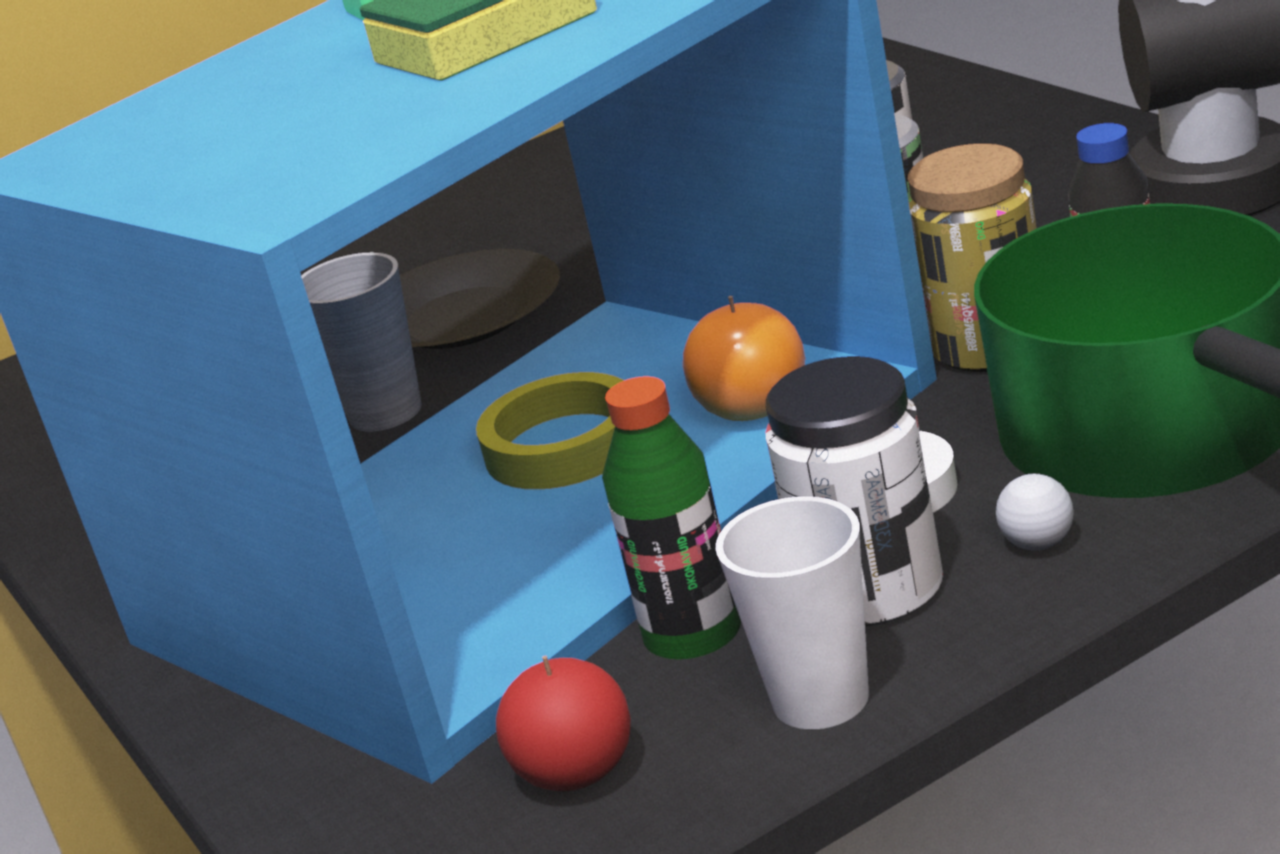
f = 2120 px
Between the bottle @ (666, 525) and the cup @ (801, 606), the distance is 105 mm.
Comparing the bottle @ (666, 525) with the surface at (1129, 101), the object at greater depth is the surface at (1129, 101).
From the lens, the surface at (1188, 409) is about 1106 mm away.
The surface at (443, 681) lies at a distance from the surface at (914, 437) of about 272 mm.
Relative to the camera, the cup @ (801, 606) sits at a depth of 975 mm.
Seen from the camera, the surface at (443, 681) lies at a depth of 1092 mm.
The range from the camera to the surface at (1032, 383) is 1133 mm.
